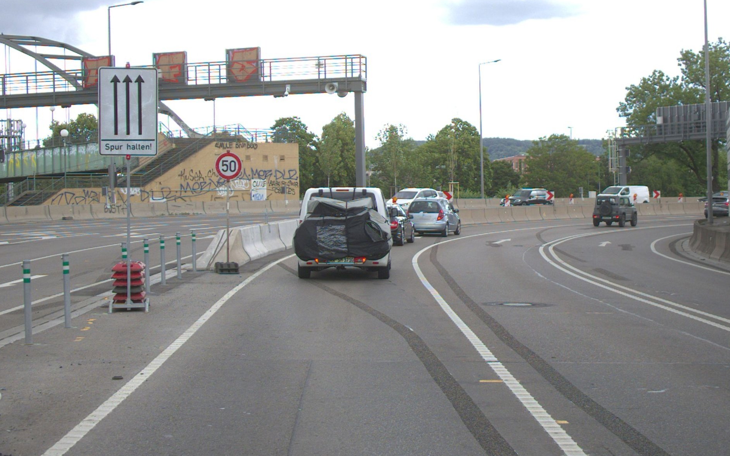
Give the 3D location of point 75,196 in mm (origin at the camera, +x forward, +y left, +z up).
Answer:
(78088, 17005, 1830)

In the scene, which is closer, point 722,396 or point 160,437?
point 160,437

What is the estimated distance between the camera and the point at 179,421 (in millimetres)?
9700

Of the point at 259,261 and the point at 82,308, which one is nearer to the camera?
the point at 82,308

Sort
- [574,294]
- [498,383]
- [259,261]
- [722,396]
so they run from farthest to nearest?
[259,261], [574,294], [498,383], [722,396]

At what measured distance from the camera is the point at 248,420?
32.0ft

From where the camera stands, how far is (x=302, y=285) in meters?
25.6

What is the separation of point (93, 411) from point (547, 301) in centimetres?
1301

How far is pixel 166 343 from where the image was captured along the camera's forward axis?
1544cm

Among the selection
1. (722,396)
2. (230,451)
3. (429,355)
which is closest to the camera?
(230,451)

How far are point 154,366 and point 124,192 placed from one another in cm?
6798

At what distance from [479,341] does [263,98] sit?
43.7 meters

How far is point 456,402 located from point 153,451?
3026mm

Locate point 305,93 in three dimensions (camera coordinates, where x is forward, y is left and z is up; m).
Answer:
(57.26, 2.57, 5.76)

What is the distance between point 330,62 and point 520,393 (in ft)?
155

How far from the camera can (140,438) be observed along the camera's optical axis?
8.94m

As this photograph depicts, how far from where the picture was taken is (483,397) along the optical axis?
11.0 m

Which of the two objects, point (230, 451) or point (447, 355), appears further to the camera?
point (447, 355)

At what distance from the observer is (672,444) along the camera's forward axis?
8966mm

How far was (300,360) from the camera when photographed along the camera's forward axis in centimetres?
1361

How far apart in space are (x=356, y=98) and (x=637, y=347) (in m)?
43.8

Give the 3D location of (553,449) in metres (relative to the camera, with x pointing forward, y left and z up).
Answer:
(8.74, -1.23, -1.44)

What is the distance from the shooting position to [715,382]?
1221 cm
